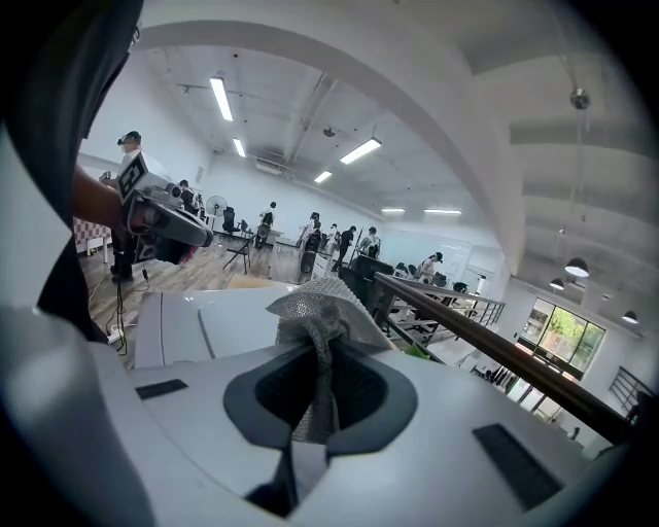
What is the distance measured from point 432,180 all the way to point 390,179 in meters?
1.40

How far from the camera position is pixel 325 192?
588.4 centimetres

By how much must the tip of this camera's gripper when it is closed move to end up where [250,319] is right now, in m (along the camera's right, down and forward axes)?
(-0.111, 0.034, 0.109)

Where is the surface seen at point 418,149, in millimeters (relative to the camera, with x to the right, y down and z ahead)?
(2069, -2592, 2832)

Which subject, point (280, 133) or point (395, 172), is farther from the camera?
point (395, 172)

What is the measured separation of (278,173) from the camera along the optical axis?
200.28 inches

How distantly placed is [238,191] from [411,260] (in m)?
6.93

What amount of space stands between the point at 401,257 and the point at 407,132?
14.217ft

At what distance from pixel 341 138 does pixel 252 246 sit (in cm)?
420.4

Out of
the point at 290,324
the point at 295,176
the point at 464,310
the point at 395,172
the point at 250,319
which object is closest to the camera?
the point at 290,324

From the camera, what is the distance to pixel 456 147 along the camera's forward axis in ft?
2.87

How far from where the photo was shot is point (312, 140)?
3.66 m

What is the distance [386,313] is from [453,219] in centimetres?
540.9

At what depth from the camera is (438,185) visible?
13.056 ft

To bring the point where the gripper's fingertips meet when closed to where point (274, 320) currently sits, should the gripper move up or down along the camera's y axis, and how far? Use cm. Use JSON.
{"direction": "down", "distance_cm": 4.2}

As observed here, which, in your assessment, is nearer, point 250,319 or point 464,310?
point 250,319

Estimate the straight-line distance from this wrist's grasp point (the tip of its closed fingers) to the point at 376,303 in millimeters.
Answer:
1084

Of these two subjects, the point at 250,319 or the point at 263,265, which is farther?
the point at 263,265

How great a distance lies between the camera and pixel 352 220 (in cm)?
632.6

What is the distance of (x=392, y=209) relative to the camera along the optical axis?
5831mm

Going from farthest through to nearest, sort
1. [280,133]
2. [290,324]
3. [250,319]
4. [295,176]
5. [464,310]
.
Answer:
1. [295,176]
2. [280,133]
3. [464,310]
4. [250,319]
5. [290,324]

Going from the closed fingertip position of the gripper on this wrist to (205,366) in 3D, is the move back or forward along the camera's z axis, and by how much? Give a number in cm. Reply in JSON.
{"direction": "back", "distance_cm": 5.1}

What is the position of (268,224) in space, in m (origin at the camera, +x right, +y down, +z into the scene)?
(-1.937, -1.204, 4.755)

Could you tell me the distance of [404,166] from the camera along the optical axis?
370.6 cm

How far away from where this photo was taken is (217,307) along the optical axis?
209 mm

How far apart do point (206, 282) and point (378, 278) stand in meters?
2.41

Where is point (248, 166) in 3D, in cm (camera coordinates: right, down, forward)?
(-297.8, -359.1, 491.1)
